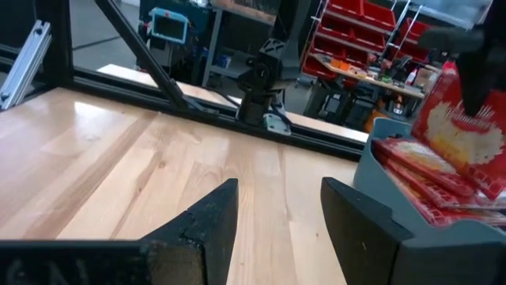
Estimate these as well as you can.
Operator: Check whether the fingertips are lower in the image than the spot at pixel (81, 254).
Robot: no
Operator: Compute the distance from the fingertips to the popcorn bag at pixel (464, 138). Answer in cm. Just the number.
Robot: 33.5
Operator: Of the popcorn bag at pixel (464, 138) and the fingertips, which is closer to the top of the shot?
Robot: the popcorn bag at pixel (464, 138)
